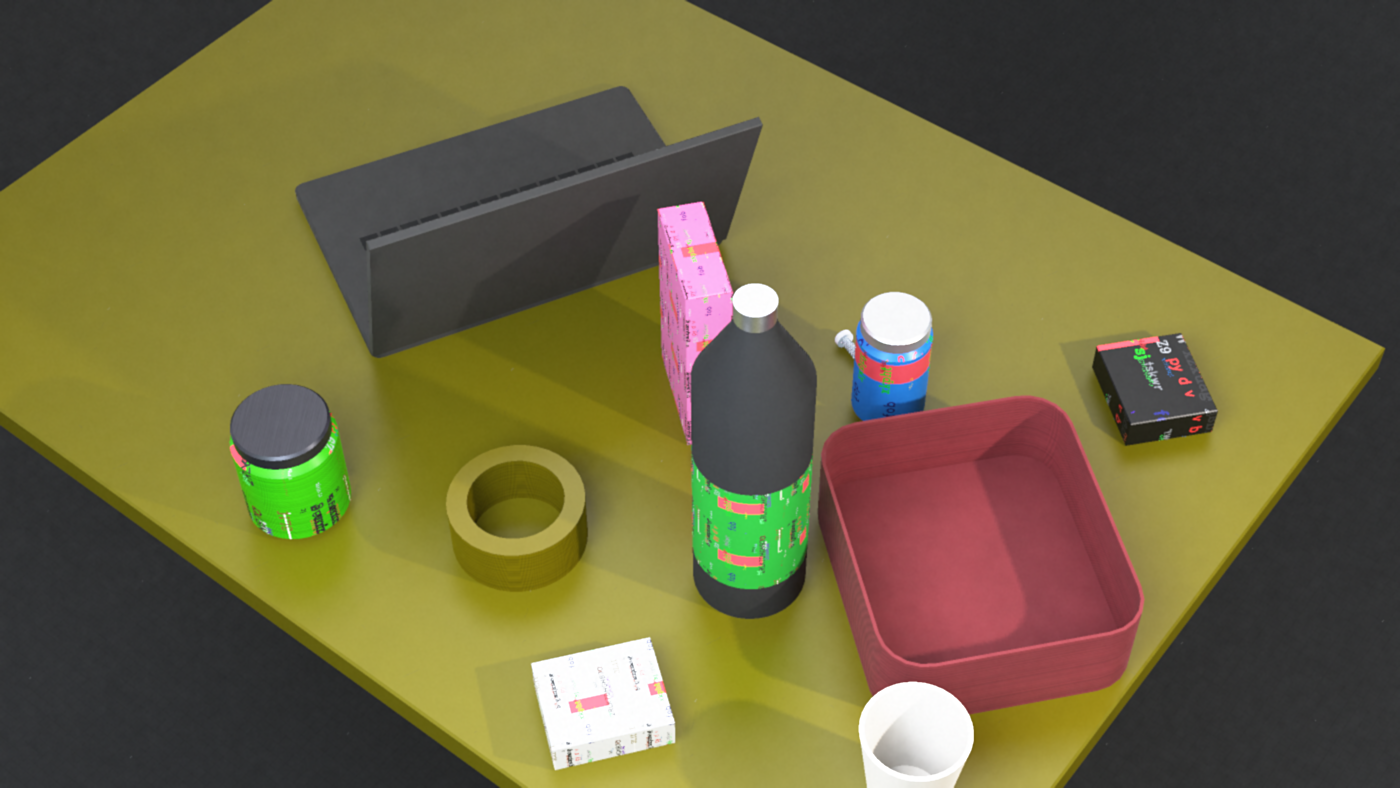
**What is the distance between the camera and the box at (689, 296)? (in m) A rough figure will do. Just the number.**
1.6

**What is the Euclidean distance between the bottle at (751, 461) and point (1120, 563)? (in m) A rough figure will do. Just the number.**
0.3

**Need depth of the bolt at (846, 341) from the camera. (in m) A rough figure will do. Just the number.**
1.7

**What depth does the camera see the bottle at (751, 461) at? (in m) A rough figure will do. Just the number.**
1.4

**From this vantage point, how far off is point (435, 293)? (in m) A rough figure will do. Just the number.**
1.7

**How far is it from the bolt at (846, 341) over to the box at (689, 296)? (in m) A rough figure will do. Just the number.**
0.2

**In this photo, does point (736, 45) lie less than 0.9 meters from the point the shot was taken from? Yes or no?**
No.

